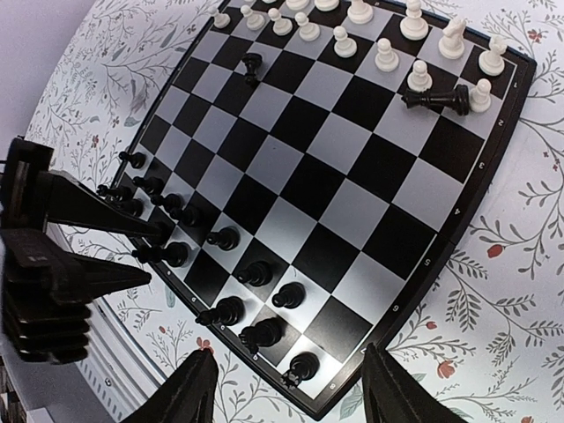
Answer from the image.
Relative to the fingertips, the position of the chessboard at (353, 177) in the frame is higher.
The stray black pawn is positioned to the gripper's left.
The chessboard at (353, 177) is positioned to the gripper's right.
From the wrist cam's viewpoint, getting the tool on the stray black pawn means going up.
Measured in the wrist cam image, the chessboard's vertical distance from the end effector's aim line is 3.0 centimetres up.
